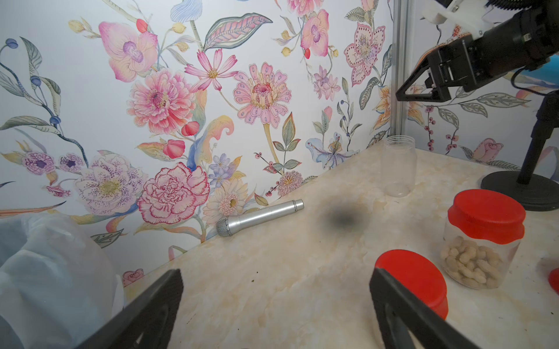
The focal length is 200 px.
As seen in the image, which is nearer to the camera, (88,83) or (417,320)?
(417,320)

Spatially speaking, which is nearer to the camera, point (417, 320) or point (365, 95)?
point (417, 320)

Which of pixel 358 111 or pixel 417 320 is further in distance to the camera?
pixel 358 111

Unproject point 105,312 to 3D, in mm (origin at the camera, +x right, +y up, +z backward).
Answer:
(-184, -144, -209)

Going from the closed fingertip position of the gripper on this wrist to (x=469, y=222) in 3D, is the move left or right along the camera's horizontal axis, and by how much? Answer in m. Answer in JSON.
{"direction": "right", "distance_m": 0.247}

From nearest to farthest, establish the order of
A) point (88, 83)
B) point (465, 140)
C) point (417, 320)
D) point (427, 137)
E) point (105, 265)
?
point (417, 320) → point (105, 265) → point (88, 83) → point (465, 140) → point (427, 137)

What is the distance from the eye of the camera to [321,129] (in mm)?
593

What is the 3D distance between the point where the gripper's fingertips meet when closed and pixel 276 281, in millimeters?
322

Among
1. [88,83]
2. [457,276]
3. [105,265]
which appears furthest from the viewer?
[88,83]

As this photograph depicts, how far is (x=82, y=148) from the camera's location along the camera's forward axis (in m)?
0.357

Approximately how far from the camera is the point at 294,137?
0.556m

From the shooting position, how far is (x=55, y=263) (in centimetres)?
17.6

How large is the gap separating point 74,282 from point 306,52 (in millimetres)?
565

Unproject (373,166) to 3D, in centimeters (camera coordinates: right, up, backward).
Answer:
(29.9, 1.0, -60.8)

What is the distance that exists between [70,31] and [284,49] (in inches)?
15.25

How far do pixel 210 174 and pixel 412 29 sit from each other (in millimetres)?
709

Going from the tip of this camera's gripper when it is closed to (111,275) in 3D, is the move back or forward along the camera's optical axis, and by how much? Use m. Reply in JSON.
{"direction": "forward", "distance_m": 0.141}

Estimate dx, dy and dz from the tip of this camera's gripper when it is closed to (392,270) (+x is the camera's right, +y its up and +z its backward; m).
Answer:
(0.128, -0.054, -0.122)

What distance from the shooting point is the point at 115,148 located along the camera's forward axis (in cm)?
38.0

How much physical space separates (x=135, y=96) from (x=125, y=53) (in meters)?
0.067

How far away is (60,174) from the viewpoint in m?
0.353

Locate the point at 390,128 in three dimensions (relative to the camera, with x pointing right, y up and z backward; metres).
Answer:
(0.426, 0.147, -0.736)

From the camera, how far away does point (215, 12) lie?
0.390m

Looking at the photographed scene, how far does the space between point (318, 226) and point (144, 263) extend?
0.425m

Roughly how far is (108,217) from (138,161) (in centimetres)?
12.9

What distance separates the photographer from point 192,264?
1.524ft

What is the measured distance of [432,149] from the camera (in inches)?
26.06
